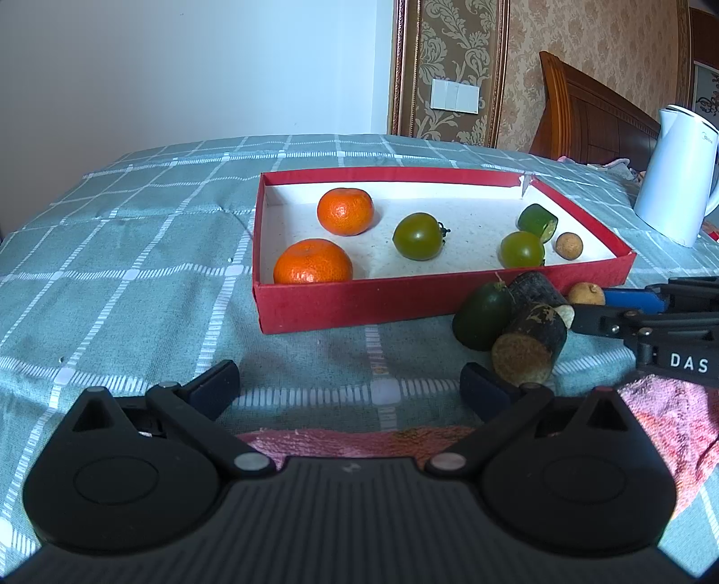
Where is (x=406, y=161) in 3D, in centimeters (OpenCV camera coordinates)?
(8.6, -18.6, 48.3)

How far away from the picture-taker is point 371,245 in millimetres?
260

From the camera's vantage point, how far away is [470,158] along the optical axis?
0.552 meters

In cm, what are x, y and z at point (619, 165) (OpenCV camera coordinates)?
(124.4, -54.5, 109.7)

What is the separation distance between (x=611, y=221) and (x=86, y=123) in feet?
3.797

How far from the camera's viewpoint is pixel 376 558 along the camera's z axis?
1.45 inches

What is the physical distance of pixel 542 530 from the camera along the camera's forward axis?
36 mm

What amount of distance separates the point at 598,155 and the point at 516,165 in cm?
98.5

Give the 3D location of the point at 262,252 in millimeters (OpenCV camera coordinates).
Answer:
(-65, -23, 243)

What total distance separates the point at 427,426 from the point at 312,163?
0.403 m

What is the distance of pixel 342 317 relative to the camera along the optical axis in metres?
0.180

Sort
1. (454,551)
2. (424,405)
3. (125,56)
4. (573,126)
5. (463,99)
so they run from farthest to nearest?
(573,126), (463,99), (125,56), (424,405), (454,551)

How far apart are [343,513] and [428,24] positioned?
0.991 meters

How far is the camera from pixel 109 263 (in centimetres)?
23.1

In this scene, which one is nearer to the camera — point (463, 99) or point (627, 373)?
point (627, 373)

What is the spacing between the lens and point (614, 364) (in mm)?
160

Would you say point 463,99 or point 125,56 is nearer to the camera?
point 125,56

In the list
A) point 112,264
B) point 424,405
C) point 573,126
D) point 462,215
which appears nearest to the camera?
point 424,405

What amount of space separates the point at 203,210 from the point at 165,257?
3.56 inches

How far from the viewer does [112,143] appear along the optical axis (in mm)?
673

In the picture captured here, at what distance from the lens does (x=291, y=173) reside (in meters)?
0.310

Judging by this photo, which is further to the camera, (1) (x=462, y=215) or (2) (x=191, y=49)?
(2) (x=191, y=49)

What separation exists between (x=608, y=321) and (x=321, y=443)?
157 millimetres
